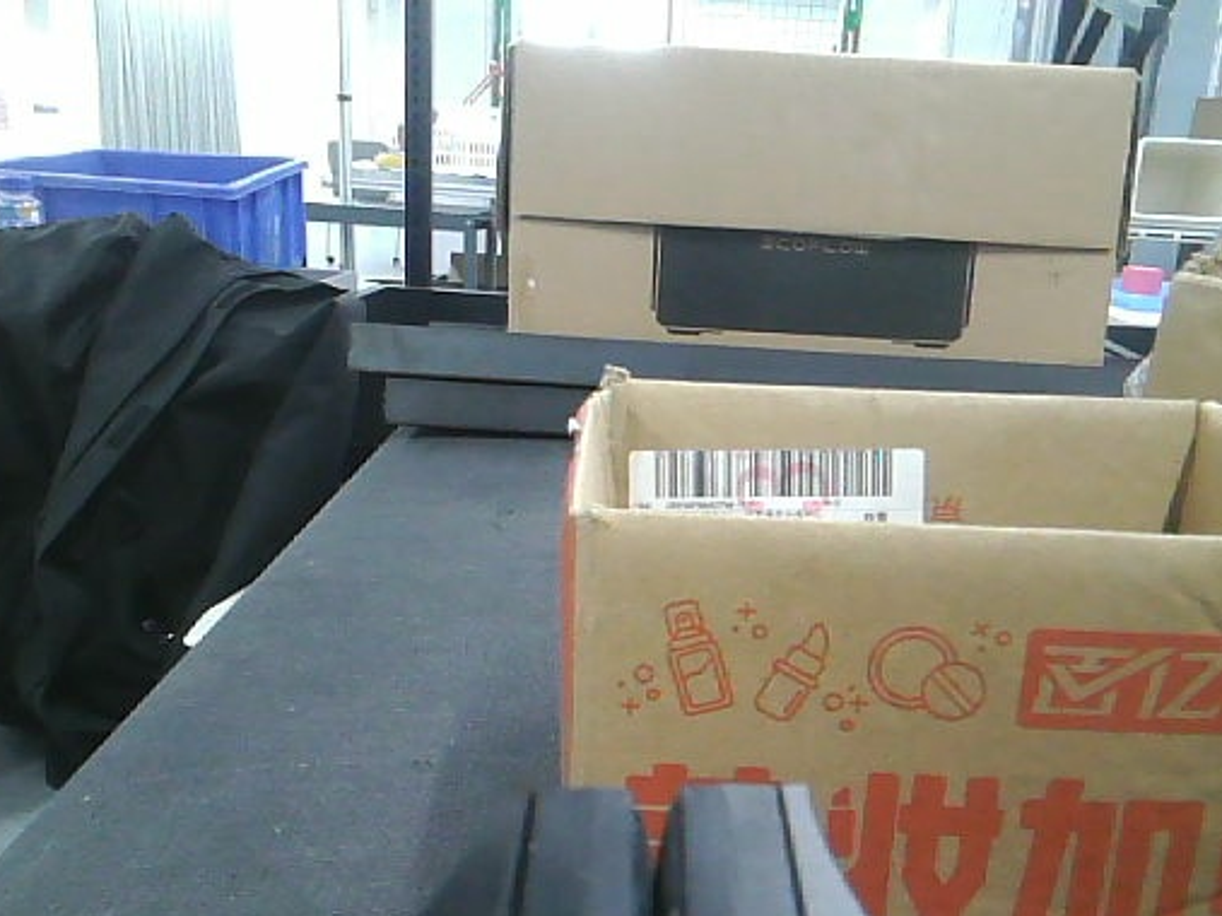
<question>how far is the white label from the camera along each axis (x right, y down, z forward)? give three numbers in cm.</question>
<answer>(4.7, -1.6, 42.1)</answer>
